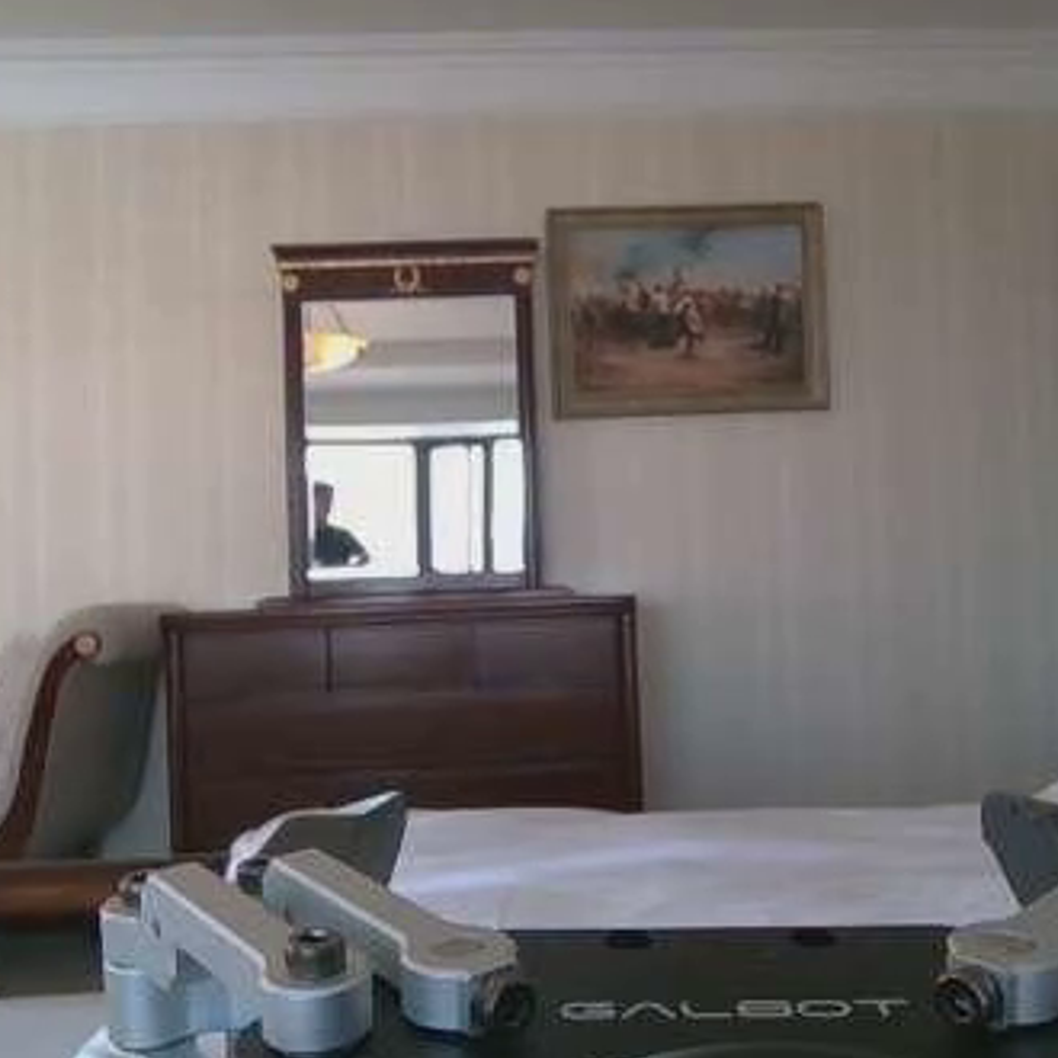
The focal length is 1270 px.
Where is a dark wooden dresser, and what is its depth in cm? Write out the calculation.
Position in the image: (476, 697)
Edges: (170, 733), (636, 689)
Size in the image = √((636 − 170)² + (733 − 689)²) = 468 px
Physical size ≈ 112.6 cm
Distance from the camera = focal length × physical size / size in the image = 1270 × 112.6 / 468 = 305.6 cm
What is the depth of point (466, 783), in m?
3.058
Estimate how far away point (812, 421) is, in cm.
364.7
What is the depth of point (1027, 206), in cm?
371.7
